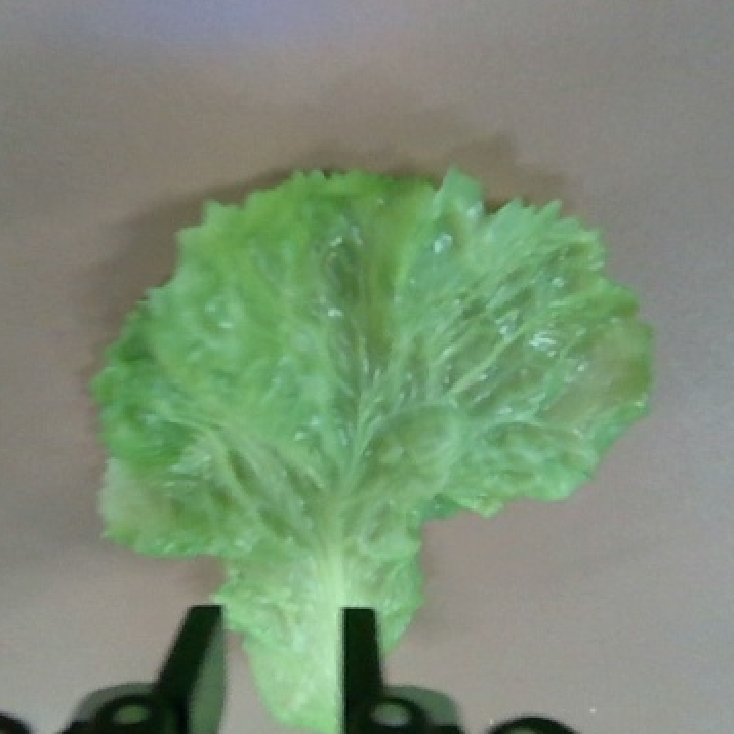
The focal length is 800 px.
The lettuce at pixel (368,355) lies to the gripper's right.
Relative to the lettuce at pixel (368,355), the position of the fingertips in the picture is lower.
